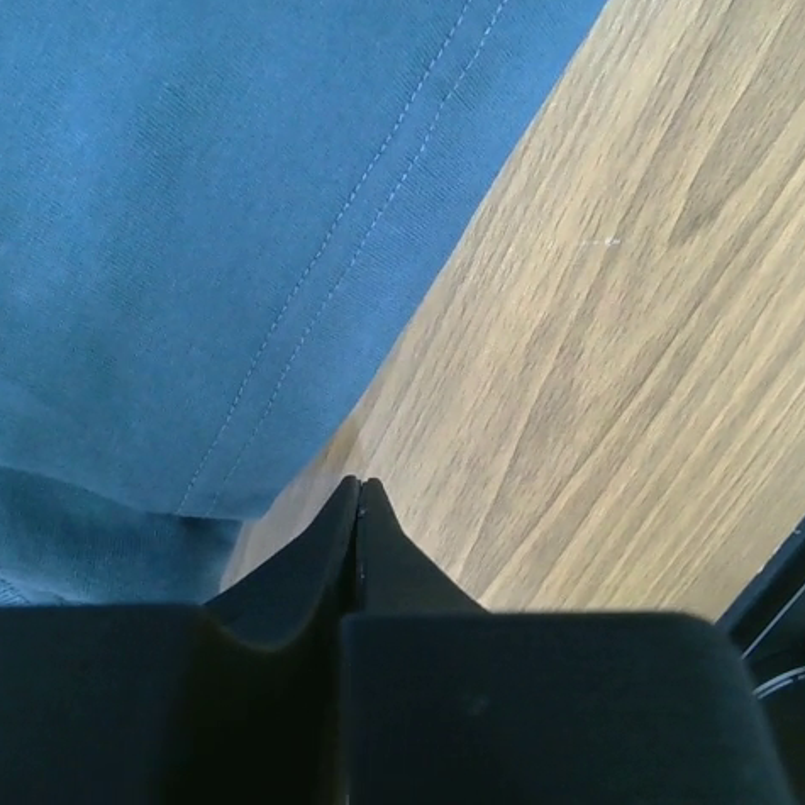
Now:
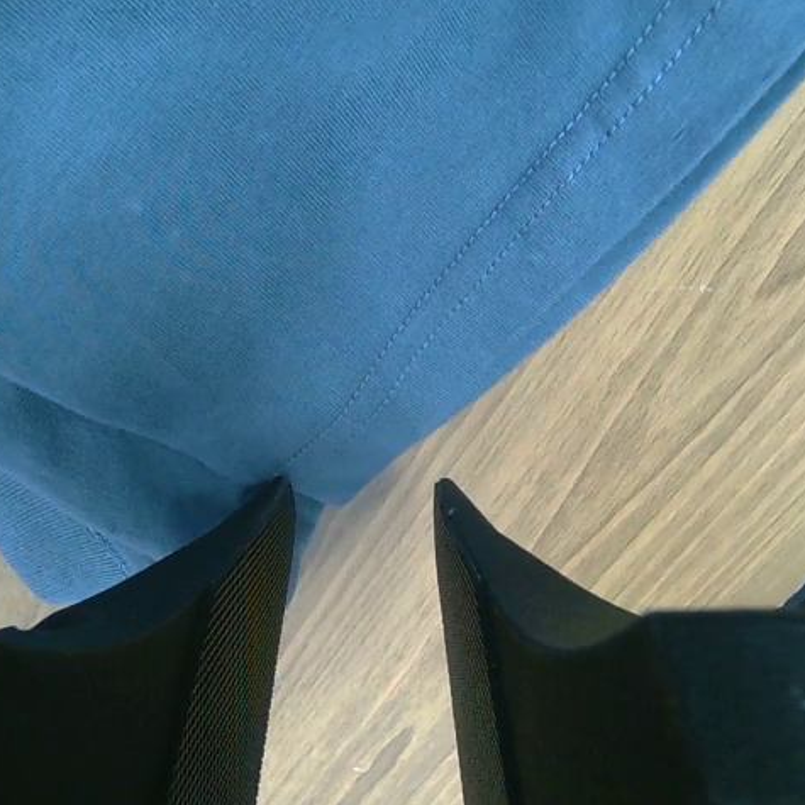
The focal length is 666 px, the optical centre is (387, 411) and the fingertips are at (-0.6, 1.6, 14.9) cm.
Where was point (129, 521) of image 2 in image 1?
[13, 555]
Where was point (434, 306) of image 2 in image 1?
[306, 299]
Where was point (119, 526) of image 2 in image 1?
[3, 562]
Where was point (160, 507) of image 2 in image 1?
[47, 537]
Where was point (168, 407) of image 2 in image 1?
[31, 435]
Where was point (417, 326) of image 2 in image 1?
[291, 321]
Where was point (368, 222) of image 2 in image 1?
[219, 219]
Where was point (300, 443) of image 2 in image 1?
[190, 459]
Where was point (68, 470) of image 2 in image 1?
out of view
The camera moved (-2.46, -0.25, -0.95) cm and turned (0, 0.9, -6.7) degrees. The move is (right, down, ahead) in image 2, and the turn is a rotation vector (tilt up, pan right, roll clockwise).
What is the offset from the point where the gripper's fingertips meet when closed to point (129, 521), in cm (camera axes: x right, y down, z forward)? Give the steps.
Same point in image 1: (13, 555)
Lens distortion: small
With the camera's turn undone = (13, 555) rotated by (0, -0.9, 6.7) degrees = (-15, 511)
Disparity in x = -15 - 129 = -144 px
Pixels from centre = -15 - 387 = -402 px
Depth = (focal length * move right - pixels from centre * move ahead) / disparity = (666 * (-2.46) - (-402) * (-0.95)) / (-144) = (-1638.36 - 381.9) / (-144) = -2020.26 / (-144) = 14.0 cm
Right of the camera = (x - centre x) * depth / focal length = (129 - 387) * 14.0 / 666 = -5.4 cm
Down from the camera = (y - centre y) * depth / focal length = (521 - 411) * 14.0 / 666 = 2.3 cm
Offset = (right, down, depth) - fingertips = (-5.4, 2.3, 14.0) - (-0.6, 1.6, 14.9) = (-4.8, 0.7, -0.9) cm
Is that point where the fingertips would close? maybe
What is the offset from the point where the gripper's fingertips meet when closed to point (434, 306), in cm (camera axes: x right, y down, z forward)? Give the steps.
Same point in image 1: (306, 299)
Lens distortion: small
With the camera's turn undone = (306, 299) rotated by (0, -0.9, 6.7) degrees = (309, 289)
Disparity in x = 309 - 434 = -125 px
Pixels from centre = 309 - 387 = -78 px
Depth = (focal length * move right - pixels from centre * move ahead) / disparity = (666 * (-2.46) - (-78) * (-0.95)) / (-125) = (-1638.36 - 74.1) / (-125) = -1712.46 / (-125) = 13.7 cm
Right of the camera = (x - centre x) * depth / focal length = (434 - 387) * 13.7 / 666 = 1.0 cm
Down from the camera = (y - centre y) * depth / focal length = (306 - 411) * 13.7 / 666 = -2.2 cm
Offset = (right, down, depth) - fingertips = (1.0, -2.2, 13.7) - (-0.6, 1.6, 14.9) = (1.6, -3.8, -1.2) cm
Is that point where the fingertips would close? no
